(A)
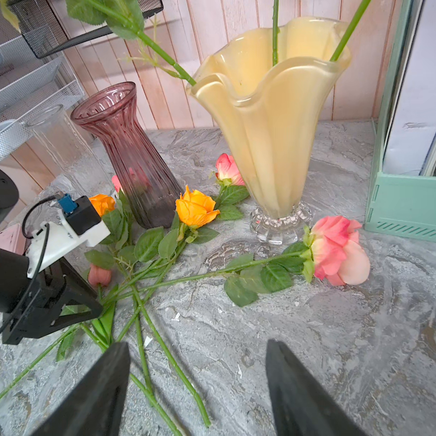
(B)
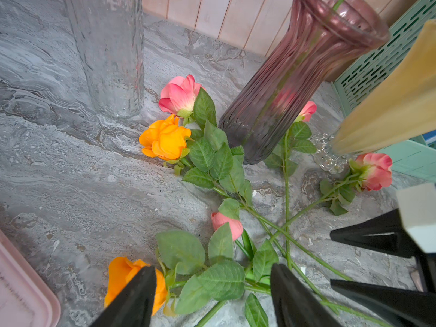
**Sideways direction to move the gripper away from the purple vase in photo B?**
Left.

